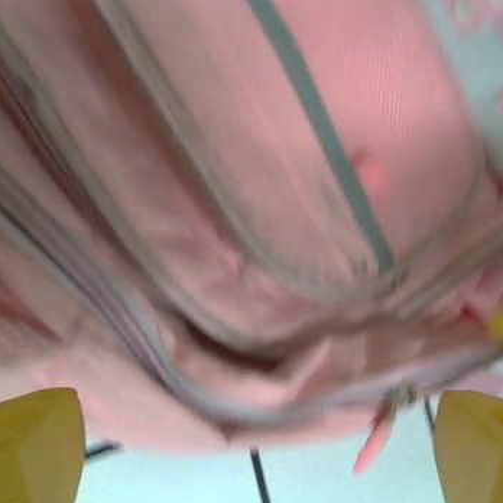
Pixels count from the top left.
- fingertips to the zip slider at (401, 398): 13 cm.
- claw tip to the bag at (208, 145) distance: 10 cm.
